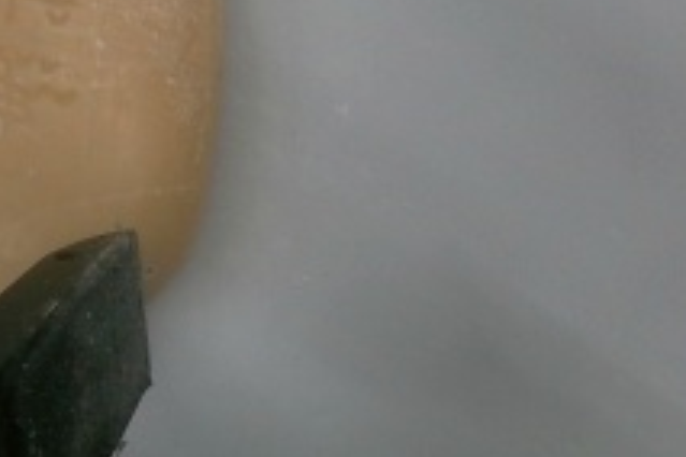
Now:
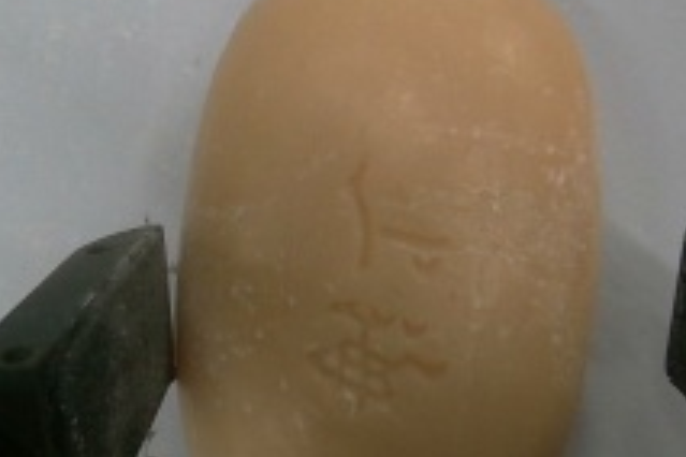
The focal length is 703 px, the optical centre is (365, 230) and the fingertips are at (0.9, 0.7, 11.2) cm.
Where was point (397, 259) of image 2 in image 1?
[35, 14]
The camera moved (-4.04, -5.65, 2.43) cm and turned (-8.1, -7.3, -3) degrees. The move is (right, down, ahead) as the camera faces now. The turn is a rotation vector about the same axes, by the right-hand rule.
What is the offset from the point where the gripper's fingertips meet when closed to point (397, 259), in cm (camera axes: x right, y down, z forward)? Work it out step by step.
In image 1: (35, 14)
Lens distortion: small
Corrected for the turn = (35, 14) rotated by (8.1, 7.3, 3) degrees = (138, -102)
Disparity in y = -102 − 259 = -361 px
Pixels from centre = -102 − 230 = -332 px
Depth = (focal length × move down − pixels from centre × move ahead) ÷ disparity = (703 × (-5.65) − (-332) × 2.43) ÷ (-361) = (-3971.95 − (-806.76)) ÷ (-361) = -3165.19 ÷ (-361) = 8.8 cm
Right of the camera = (x − centre x) × depth ÷ focal length = (397 − 365) × 8.8 ÷ 703 = 0.4 cm
Down from the camera = (y − centre y) × depth ÷ focal length = (259 − 230) × 8.8 ÷ 703 = 0.4 cm
Offset = (right, down, depth) − fingertips = (0.4, 0.4, 8.8) − (0.9, 0.7, 11.2) = (-0.5, -0.3, -2.4) cm
Between the fingers? maybe
